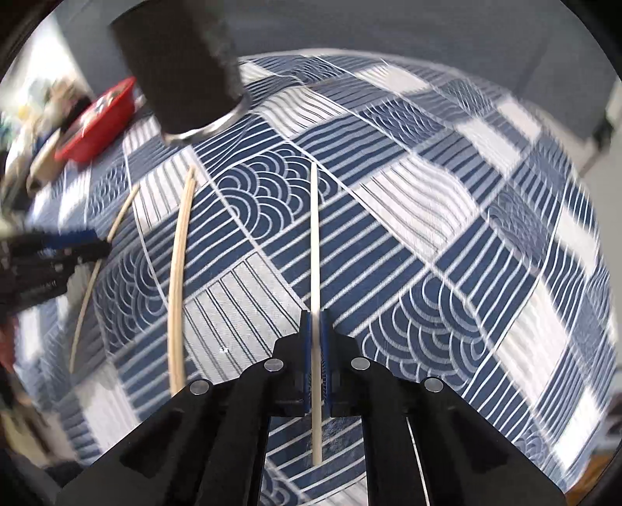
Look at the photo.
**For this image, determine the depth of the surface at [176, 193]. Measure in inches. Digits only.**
6.9

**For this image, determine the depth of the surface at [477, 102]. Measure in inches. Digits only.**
8.3

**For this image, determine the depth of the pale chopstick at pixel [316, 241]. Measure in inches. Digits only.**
5.8

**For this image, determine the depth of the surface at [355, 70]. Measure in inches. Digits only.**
9.5

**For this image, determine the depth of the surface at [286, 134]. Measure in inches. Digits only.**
7.5

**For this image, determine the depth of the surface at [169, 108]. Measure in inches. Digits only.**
6.4

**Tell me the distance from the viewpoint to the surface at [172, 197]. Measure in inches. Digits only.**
6.8

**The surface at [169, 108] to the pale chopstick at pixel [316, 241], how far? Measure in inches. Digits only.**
7.5

